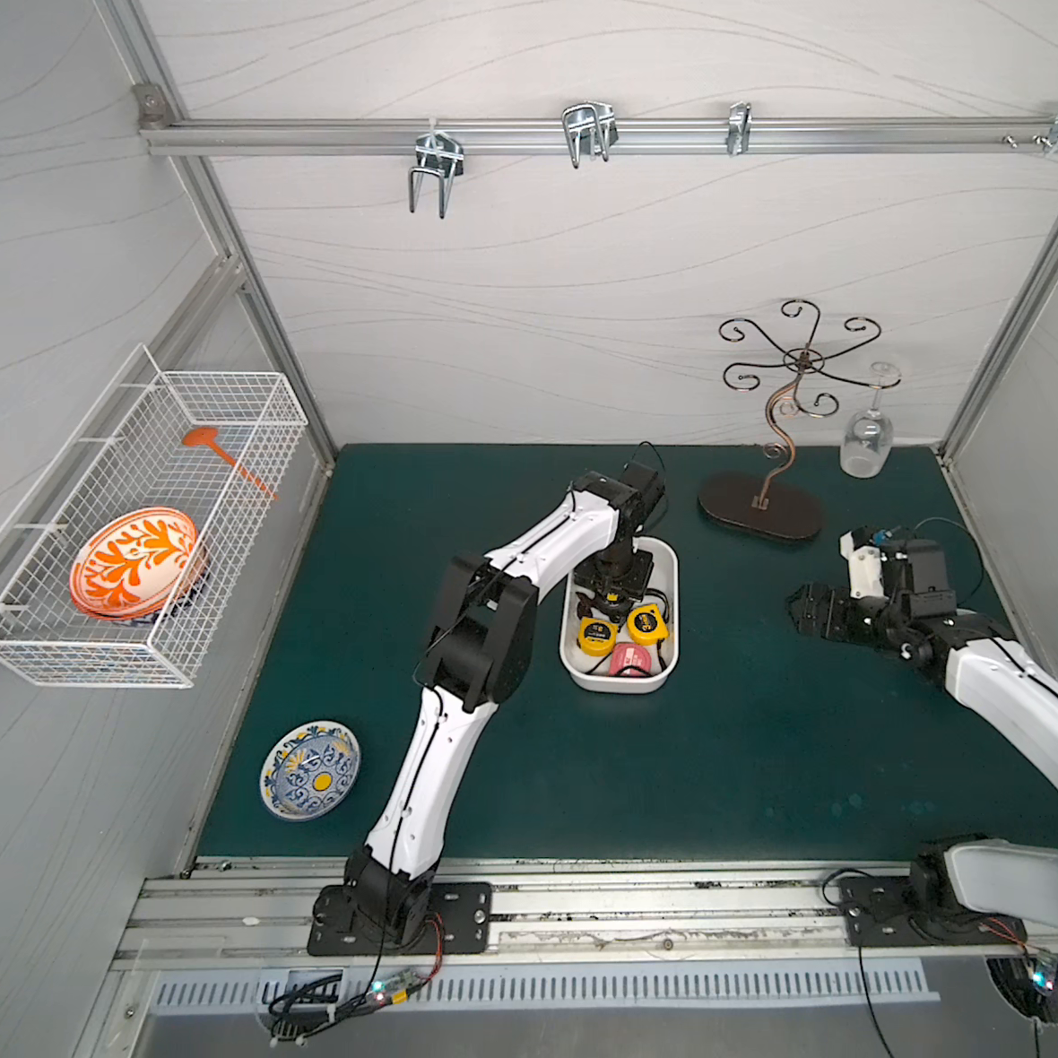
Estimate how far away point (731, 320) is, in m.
0.95
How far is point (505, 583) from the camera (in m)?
0.62
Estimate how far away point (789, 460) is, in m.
1.03
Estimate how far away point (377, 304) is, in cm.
101.7
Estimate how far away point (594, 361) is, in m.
1.11
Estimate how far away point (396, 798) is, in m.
0.64
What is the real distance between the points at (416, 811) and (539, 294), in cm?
74.9
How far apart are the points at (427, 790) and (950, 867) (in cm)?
51.9
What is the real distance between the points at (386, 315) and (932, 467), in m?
1.00
